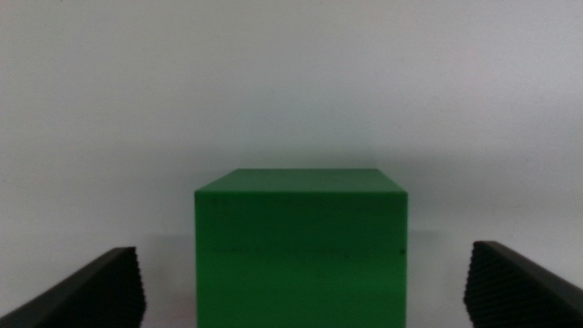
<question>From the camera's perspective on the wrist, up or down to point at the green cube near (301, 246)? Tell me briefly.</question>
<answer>Looks like up.</answer>
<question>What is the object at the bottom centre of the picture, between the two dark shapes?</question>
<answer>A green block</answer>
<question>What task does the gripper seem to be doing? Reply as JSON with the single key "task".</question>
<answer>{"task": "lining up to grasp a green block"}</answer>
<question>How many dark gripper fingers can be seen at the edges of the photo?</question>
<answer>Two</answer>
